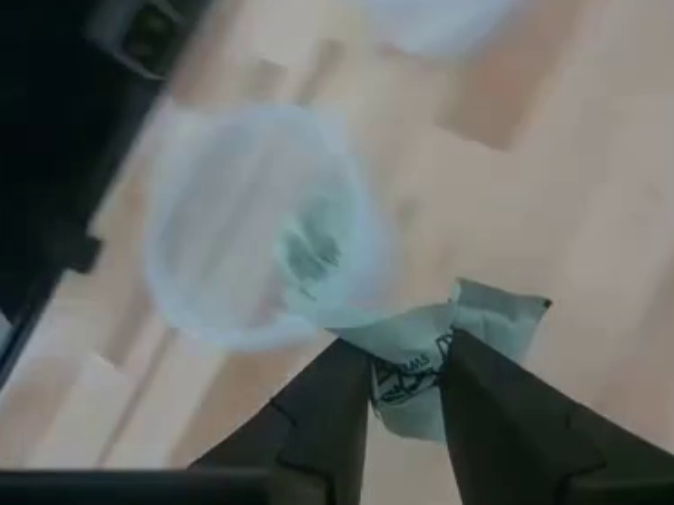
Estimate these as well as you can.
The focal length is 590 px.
[request] For this image, determine the depth of the surface at (234, 297).
[reply] 34.1 centimeters
[request] The surface at (238, 0) and the surface at (461, 46): which is further from the camera?
[reply] The surface at (238, 0)
[request] Which is the more distant of the surface at (366, 268) and the surface at (75, 221)?
[reply] The surface at (75, 221)
